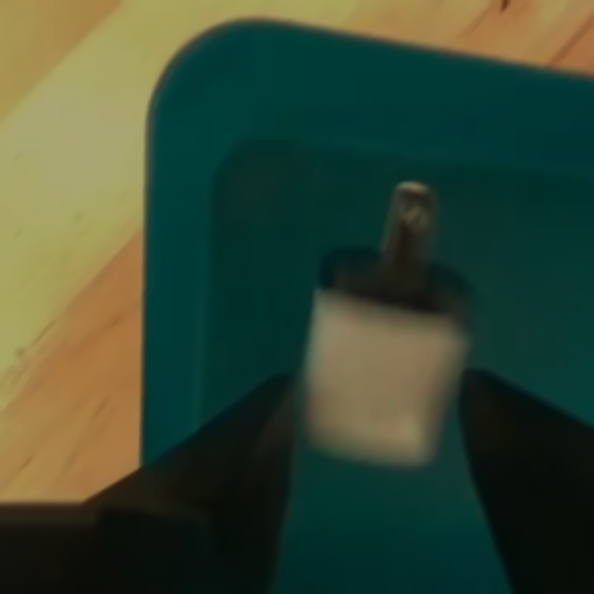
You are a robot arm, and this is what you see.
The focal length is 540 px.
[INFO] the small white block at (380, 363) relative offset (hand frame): left 0.1 inches, up 0.5 inches, back 0.3 inches
